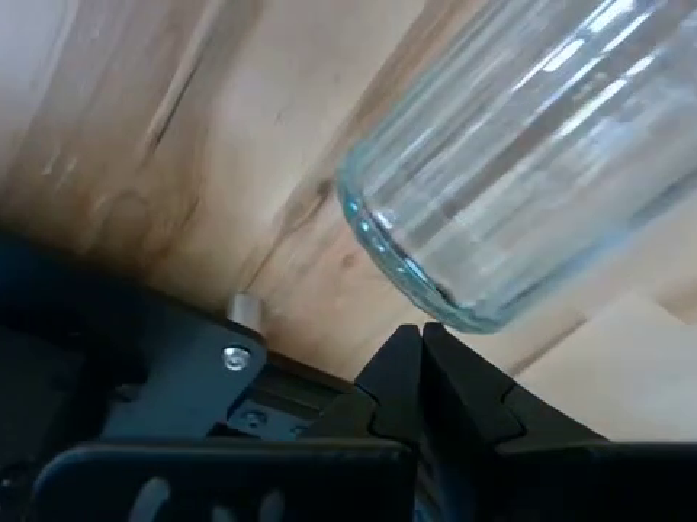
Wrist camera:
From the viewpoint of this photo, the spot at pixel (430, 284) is 151 mm away.
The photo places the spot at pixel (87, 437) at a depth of 142 mm.
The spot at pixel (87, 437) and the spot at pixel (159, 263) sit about 57 mm from each other.
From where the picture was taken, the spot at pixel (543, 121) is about 130 mm away.
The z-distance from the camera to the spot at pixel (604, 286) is 178 mm.
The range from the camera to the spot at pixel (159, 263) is 163 mm.
